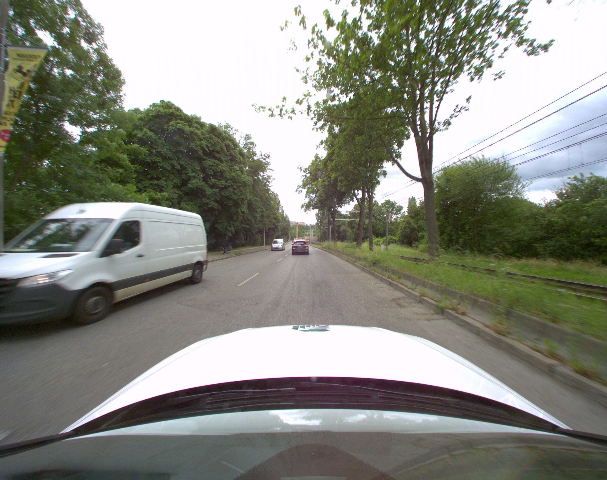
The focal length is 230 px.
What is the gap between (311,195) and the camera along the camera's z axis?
103 feet

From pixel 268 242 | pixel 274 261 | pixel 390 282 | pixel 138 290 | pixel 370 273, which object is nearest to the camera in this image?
pixel 138 290

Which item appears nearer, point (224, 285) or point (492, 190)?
point (224, 285)

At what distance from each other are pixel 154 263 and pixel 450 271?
7782 millimetres

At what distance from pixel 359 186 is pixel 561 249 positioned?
47.9 ft

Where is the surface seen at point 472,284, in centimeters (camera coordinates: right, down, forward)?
(386, 106, 534)

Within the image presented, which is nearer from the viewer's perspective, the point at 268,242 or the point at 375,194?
the point at 375,194

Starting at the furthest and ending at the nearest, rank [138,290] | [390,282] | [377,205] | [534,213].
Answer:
[377,205] → [534,213] → [390,282] → [138,290]

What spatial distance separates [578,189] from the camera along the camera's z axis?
14428 mm

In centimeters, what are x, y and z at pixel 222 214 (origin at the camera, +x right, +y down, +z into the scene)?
(-912, -256, 2422)

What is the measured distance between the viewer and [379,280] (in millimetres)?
8333

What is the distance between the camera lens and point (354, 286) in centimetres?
731

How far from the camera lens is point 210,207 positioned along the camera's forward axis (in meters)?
25.1

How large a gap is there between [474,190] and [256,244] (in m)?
37.2

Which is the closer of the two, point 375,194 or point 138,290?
point 138,290

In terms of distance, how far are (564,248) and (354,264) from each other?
50.0 feet

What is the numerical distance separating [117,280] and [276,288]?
3.89 m

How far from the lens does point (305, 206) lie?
103 feet

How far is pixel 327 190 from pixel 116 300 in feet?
63.8

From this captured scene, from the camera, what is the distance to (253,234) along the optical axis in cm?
4819

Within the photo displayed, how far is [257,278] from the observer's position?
29.7ft

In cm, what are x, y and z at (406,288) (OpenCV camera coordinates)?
(277, 137, 635)

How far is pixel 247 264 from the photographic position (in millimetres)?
14394
